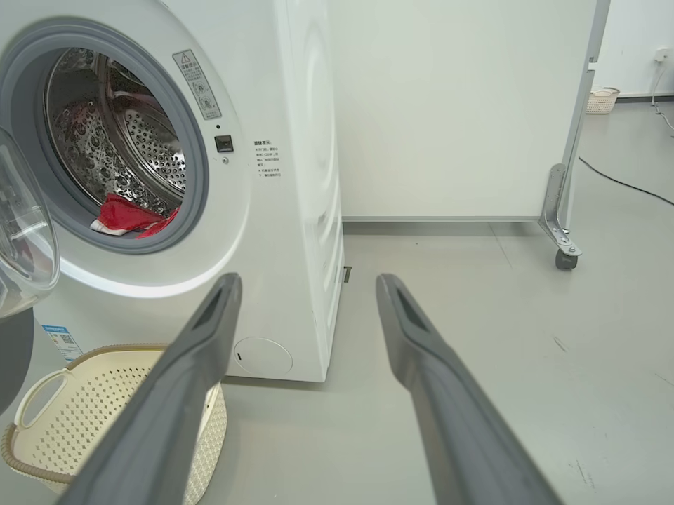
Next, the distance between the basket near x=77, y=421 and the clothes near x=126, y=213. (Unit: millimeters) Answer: The distance is about 361 mm.
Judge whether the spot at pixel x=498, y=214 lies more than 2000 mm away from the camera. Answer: No.
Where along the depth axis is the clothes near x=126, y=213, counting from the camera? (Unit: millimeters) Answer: Depth: 564 mm.
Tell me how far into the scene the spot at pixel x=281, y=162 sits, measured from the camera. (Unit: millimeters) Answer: Approximately 414 mm.
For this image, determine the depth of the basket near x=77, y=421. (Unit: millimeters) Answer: Around 495 mm.
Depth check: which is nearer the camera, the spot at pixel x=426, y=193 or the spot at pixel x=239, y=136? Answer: Closer: the spot at pixel x=239, y=136
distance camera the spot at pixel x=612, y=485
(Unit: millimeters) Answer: It's roughly 443 mm from the lens.
